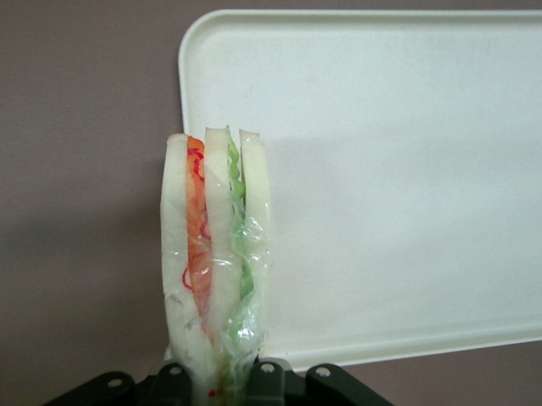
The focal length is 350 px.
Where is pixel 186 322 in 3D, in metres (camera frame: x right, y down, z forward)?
(-0.028, 0.039, 0.113)

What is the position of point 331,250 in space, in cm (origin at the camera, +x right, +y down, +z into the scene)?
(4.7, 3.7, 26.7)

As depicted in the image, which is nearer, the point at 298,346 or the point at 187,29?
the point at 187,29

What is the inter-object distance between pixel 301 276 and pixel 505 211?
0.590 feet

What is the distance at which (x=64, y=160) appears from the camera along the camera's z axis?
0.778 ft

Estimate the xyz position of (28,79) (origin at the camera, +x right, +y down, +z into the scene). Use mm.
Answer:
(-161, -82, 229)

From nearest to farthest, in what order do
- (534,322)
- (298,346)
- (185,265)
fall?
(185,265), (298,346), (534,322)

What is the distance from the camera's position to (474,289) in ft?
0.950

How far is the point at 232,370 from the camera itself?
0.110 m

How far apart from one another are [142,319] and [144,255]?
0.162 feet

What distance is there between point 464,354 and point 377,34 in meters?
0.273

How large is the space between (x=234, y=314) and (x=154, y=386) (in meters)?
0.031

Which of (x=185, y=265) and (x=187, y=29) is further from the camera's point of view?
(x=187, y=29)

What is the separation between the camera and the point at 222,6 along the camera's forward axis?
0.792 ft

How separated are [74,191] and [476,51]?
1.045 ft

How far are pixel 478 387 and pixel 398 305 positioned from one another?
11.3cm

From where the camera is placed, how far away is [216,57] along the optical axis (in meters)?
0.242

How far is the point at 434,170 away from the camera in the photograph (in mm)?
273

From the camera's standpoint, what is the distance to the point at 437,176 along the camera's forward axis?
0.899 feet

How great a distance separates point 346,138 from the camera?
26.0cm

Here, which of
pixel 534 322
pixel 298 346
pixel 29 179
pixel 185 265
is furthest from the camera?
pixel 534 322

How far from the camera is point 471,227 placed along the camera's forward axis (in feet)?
0.928

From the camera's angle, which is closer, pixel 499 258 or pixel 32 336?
pixel 32 336
